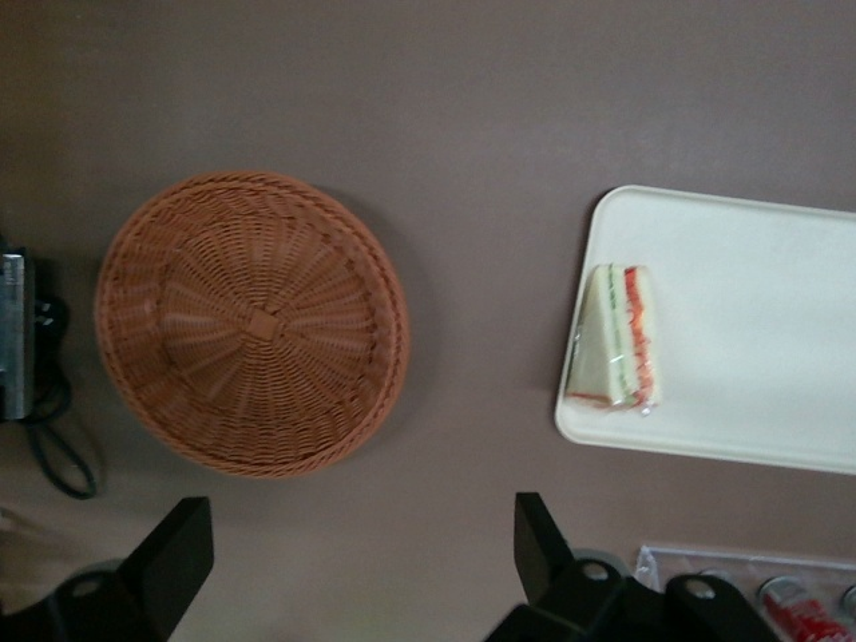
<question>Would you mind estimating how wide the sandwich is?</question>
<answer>Approx. 2.8 inches</answer>
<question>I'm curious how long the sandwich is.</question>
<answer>Approx. 5.5 inches</answer>
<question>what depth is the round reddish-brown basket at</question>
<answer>Approx. 20.5 inches</answer>
